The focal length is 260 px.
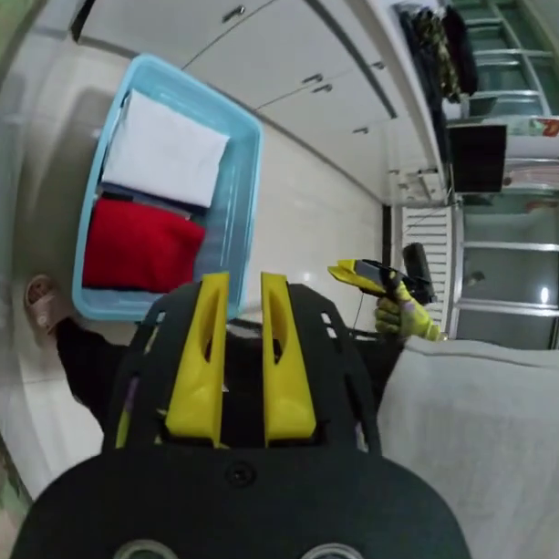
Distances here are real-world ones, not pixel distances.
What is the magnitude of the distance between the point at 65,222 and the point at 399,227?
2184 millimetres

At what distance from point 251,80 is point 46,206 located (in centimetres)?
66.8

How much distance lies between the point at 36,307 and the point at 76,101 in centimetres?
50.4

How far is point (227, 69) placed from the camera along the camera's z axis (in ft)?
1.92

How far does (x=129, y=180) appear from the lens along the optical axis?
1.373 feet

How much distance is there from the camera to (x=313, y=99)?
73.4cm

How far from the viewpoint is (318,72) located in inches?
23.24

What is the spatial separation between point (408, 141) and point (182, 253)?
1.00 metres

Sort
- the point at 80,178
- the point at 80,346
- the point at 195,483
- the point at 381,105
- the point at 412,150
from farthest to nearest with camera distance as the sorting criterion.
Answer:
the point at 412,150, the point at 381,105, the point at 80,178, the point at 80,346, the point at 195,483

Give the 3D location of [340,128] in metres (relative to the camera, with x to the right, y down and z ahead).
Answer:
(0.253, -0.592, 0.902)

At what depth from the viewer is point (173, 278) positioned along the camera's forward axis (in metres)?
0.57

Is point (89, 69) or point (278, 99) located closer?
point (89, 69)

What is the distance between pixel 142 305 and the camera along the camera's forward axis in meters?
0.40

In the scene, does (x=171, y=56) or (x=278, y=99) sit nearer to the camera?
(x=171, y=56)

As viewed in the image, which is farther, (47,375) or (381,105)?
(381,105)

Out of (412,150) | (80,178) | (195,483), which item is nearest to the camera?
(195,483)

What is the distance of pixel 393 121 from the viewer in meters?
0.80

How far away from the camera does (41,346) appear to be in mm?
410

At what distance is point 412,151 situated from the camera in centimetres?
100.9

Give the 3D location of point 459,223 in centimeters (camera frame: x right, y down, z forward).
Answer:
(147.5, -44.0, 179.6)

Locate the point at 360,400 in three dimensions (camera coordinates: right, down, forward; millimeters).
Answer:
(25, 36, 71)

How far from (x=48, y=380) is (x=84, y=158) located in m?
0.54

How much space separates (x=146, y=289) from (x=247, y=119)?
442 mm
